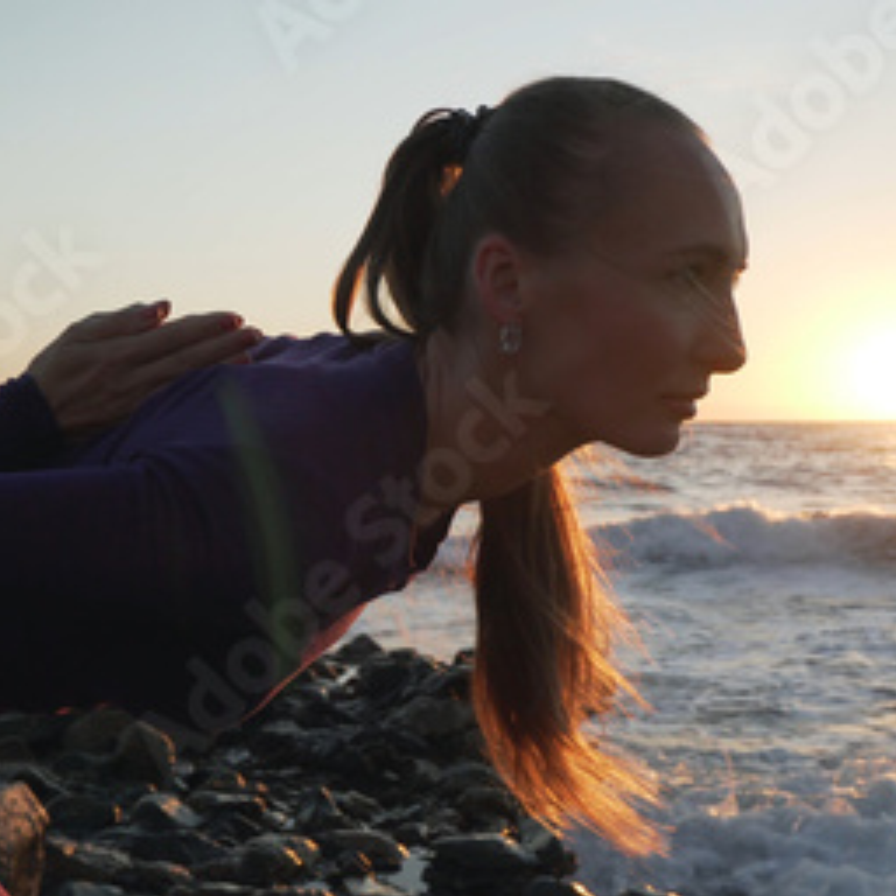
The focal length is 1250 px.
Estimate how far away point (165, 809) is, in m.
5.16
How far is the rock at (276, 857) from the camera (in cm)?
467.4
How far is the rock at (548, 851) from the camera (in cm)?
512.5
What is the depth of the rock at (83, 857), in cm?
439.1
